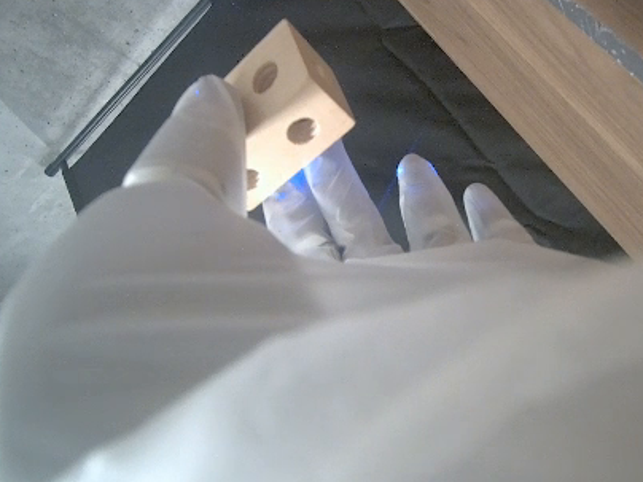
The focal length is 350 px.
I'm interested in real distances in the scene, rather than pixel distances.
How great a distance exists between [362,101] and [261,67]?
504mm

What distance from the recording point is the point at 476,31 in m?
0.37

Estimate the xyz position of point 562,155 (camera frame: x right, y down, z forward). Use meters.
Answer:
(0.280, -0.092, 0.371)

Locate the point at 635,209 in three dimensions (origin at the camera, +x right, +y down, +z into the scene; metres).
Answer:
(0.302, -0.028, 0.298)

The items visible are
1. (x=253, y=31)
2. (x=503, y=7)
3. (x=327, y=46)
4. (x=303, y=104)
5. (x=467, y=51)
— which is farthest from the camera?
(x=253, y=31)

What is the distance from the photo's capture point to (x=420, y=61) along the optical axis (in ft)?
1.78

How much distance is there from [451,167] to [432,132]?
0.06m

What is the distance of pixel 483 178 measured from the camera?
477 millimetres

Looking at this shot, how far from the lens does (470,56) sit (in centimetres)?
43.5

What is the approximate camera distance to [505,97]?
0.42m

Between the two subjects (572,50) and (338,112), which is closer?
(338,112)

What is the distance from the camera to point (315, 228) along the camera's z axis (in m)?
0.14

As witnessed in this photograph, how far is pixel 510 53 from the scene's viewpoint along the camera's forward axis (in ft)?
1.09

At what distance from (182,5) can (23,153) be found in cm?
50.4

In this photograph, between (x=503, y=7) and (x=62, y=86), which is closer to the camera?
(x=503, y=7)

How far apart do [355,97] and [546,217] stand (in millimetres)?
350

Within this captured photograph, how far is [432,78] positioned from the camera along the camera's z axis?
1.735 feet

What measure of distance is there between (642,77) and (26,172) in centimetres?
122.7

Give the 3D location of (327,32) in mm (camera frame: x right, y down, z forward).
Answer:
(14, -349, 642)

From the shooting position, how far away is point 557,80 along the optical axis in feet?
0.93

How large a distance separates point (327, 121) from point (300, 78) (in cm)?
1.5

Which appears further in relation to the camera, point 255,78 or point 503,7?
point 503,7

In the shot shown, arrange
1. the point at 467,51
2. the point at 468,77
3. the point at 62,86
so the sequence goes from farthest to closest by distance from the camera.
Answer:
the point at 62,86
the point at 468,77
the point at 467,51
